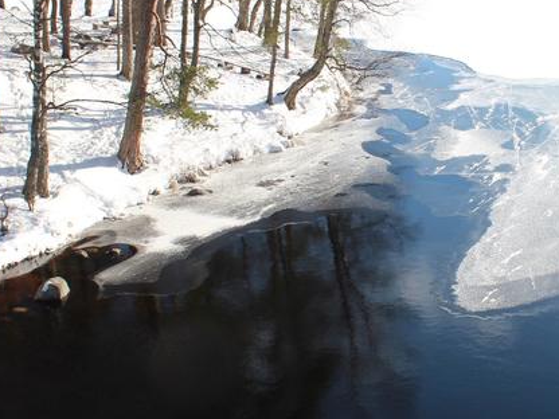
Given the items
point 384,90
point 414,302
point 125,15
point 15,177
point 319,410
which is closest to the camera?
point 319,410

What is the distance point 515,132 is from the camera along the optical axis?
1074 inches

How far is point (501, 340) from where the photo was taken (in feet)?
48.8

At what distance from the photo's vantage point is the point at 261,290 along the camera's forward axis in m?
17.1

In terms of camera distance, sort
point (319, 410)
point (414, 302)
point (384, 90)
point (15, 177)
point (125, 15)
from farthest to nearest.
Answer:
1. point (384, 90)
2. point (125, 15)
3. point (15, 177)
4. point (414, 302)
5. point (319, 410)

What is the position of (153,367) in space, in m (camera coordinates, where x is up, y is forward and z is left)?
(-2.58, 14.53, 2.00)

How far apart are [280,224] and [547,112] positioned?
1368cm

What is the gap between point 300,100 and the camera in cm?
2913

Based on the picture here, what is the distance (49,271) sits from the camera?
1783 centimetres

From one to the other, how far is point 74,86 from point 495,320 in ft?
45.9

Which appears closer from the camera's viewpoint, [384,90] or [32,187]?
[32,187]

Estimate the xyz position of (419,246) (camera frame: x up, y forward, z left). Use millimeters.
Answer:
(-840, 18962, -3185)

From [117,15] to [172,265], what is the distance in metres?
16.8

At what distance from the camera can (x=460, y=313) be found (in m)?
15.9

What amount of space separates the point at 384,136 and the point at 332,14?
4.29m

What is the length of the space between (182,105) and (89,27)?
45.1ft

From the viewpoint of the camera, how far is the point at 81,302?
16.7 meters

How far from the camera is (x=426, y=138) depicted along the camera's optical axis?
2735cm

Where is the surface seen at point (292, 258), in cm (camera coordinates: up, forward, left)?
(-106, 1856, -32)

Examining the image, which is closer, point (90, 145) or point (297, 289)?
point (297, 289)

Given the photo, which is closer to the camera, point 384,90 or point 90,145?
point 90,145

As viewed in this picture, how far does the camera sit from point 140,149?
71.2 ft

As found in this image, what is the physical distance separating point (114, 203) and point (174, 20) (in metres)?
16.1
